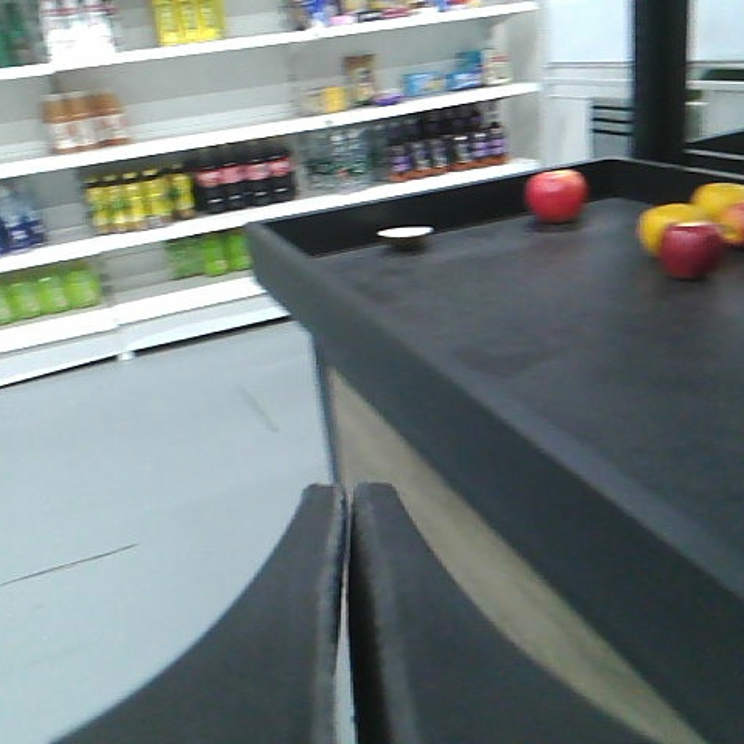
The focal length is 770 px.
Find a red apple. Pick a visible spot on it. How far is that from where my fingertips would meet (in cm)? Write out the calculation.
Where the fingertips would meet: at (345, 542), depth ≈ 12.0 cm
Red apple: at (555, 192), depth ≈ 128.2 cm
Forward = object depth - fingertip depth = 128.2 - 12.0 = 116.2 cm
Right of the fingertips ≈ 35.1 cm
Down from the fingertips ≈ -29.4 cm
Straight-line distance = √(forward² + right² + down²) = √(116.2² + 35.1² + (-29.4)²) = 124.9 cm
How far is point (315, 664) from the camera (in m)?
0.070
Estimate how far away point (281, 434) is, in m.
2.196
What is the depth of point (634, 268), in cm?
106.2
